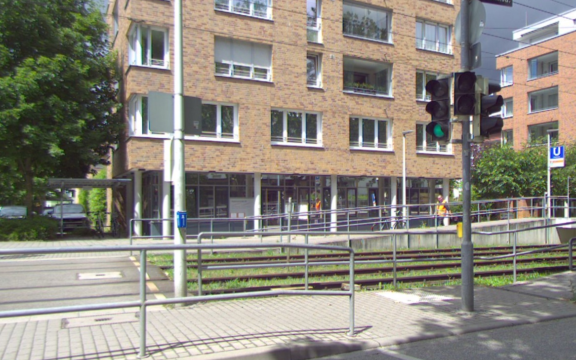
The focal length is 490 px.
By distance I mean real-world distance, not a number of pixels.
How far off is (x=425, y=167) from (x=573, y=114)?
18.4 metres

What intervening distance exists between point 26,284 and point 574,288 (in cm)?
886

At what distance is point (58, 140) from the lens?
71.0 ft

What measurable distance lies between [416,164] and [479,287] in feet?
62.5

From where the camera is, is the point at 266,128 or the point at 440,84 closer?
the point at 440,84

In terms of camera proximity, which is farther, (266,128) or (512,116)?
(512,116)

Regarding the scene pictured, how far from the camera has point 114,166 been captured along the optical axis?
2453 centimetres

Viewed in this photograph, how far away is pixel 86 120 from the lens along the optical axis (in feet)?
71.1

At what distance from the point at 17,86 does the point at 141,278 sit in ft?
42.6

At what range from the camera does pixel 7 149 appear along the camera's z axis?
18.7 m

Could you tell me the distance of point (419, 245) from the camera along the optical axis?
1530 cm

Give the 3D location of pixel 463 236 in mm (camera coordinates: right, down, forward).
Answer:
(2356, 725, 6329)

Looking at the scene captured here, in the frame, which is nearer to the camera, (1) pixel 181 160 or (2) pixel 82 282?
(1) pixel 181 160

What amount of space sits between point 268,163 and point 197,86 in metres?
4.44

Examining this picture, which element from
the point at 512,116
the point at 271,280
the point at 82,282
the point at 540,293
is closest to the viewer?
the point at 540,293

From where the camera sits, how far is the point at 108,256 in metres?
12.3

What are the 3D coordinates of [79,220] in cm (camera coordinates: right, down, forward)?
(-1011, 191, 2464)

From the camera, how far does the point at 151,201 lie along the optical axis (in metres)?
21.4

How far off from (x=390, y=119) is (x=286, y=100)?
6128 mm

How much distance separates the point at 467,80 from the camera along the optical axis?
6073 mm

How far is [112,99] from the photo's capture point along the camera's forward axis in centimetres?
2375

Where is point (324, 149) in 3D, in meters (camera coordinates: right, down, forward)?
(1.81, -1.40, 23.79)

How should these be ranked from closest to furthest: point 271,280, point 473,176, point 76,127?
point 271,280 < point 76,127 < point 473,176
